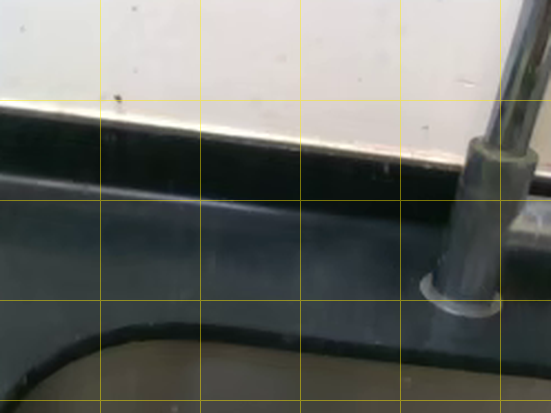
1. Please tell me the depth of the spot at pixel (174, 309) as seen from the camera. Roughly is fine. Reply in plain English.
That's 37 centimetres.
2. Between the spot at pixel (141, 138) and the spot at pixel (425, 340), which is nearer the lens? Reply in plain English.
The spot at pixel (425, 340) sits closer.
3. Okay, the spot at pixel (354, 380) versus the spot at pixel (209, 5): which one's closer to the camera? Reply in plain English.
The nearer one is the spot at pixel (354, 380).
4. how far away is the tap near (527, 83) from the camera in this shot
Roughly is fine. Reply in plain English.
Roughly 35 centimetres from the viewpoint.
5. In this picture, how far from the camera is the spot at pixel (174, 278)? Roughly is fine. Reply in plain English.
Somewhere near 40 centimetres.
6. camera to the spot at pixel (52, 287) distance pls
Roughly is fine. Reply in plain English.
38 centimetres or so.
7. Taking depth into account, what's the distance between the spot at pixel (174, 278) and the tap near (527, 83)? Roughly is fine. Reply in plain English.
I'd say 21 centimetres.
